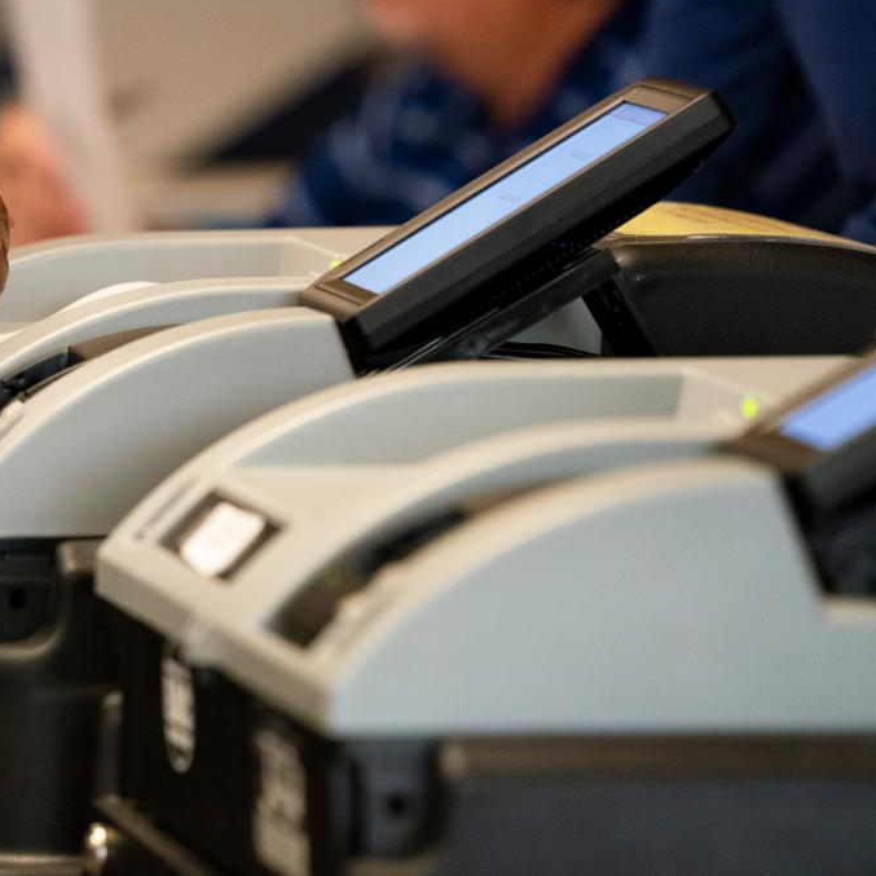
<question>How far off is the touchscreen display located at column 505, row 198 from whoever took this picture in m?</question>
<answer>approximately 1.68m</answer>
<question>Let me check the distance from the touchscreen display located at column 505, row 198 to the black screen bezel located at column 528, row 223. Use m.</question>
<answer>approximately 0.04m</answer>
